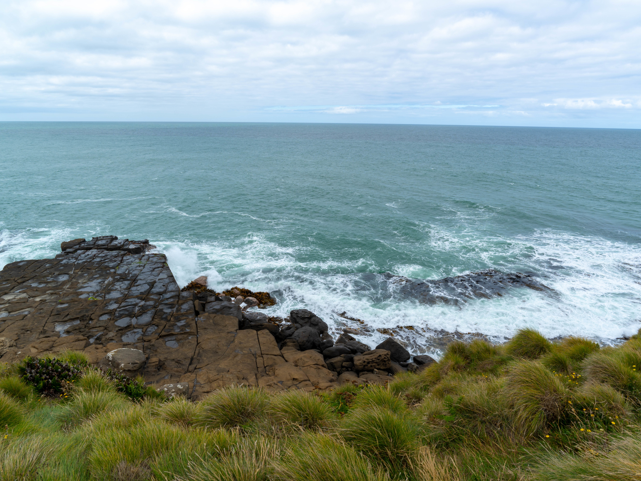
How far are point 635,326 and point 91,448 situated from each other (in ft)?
72.5

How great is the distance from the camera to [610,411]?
5185 millimetres

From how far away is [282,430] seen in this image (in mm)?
5642

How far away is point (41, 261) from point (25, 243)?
9156 mm

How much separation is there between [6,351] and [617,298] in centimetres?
2884

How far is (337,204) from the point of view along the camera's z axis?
3610 centimetres

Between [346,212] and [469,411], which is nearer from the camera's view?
[469,411]

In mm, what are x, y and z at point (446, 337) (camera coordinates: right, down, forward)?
(6127, 4731, 16201)

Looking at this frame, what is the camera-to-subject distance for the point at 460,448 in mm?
5089

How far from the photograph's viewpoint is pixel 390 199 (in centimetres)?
3796

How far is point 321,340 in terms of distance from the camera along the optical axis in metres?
15.5

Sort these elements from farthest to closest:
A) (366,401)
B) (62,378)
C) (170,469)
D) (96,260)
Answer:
1. (96,260)
2. (62,378)
3. (366,401)
4. (170,469)

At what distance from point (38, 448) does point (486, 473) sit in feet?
19.4

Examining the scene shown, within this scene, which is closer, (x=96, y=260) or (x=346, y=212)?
(x=96, y=260)

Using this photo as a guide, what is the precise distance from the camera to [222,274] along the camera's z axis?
21.8 metres

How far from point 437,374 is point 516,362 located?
3.27 meters

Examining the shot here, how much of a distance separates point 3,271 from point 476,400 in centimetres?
2287

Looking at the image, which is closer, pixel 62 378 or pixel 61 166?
pixel 62 378

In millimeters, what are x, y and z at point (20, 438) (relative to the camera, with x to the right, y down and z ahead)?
(-4464, 2950, 5038)

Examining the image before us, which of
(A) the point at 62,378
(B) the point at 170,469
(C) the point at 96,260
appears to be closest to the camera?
(B) the point at 170,469

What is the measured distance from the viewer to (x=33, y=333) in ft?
44.1

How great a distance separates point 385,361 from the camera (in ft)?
43.7

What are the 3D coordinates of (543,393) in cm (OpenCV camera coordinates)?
(374, 256, 553)
